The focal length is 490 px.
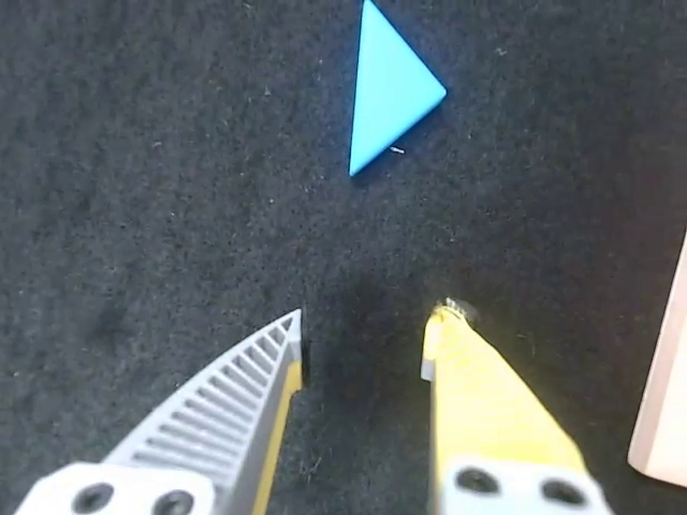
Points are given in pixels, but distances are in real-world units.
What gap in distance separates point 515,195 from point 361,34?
6.4cm

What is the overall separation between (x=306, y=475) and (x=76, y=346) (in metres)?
0.079

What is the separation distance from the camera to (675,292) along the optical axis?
14.0 centimetres

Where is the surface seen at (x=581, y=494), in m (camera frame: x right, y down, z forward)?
(0.037, 0.036, 0.072)

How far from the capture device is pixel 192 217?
0.146 metres

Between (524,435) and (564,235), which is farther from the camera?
(564,235)

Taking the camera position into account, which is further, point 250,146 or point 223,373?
point 250,146

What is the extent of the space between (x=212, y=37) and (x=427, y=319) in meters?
0.105

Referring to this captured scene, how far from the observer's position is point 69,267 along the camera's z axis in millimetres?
147

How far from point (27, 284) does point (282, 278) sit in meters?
0.077

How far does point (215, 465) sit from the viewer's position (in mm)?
80

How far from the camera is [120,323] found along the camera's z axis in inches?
5.78

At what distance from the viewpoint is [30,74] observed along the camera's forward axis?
0.147m

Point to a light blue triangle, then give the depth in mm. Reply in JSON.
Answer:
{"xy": [392, 90], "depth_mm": 137}

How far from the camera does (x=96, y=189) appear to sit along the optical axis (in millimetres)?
147

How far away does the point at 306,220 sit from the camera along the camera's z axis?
145mm

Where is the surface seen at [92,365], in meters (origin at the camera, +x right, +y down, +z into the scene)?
(-0.072, 0.034, 0.147)
